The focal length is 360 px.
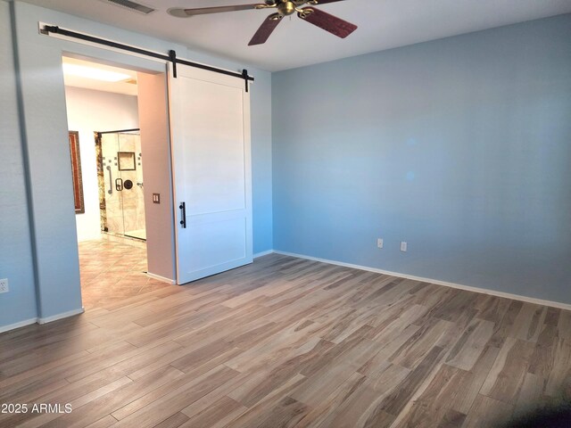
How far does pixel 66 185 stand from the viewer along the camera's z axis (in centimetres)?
321

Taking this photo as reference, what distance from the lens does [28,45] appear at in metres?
2.89

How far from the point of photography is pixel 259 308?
11.5 feet

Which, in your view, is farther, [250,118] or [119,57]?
[250,118]

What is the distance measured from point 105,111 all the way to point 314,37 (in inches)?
187

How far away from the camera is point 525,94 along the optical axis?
3480mm

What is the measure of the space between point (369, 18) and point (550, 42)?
1.70 meters

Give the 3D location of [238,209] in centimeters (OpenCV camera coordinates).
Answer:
(-62, -5, 478)

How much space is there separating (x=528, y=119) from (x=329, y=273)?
8.84 ft

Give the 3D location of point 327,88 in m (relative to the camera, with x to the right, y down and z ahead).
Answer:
(0.56, -1.67, 4.79)

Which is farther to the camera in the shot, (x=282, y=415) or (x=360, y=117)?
(x=360, y=117)

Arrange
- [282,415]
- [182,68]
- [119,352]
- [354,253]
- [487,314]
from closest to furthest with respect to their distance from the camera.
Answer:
[282,415], [119,352], [487,314], [182,68], [354,253]

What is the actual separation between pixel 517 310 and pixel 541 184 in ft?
4.05

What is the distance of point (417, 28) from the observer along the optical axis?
3.53 m

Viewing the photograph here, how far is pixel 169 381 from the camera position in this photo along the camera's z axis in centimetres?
234

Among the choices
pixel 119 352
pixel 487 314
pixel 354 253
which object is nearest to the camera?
pixel 119 352

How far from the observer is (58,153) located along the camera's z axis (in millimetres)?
3131

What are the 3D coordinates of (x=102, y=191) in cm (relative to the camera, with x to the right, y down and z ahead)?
(-347, -43, 681)

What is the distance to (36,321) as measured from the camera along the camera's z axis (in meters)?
3.17

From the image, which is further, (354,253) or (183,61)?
(354,253)

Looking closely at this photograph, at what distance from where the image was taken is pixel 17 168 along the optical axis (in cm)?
296

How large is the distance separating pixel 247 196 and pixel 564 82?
360cm

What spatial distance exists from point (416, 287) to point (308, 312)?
4.67 ft
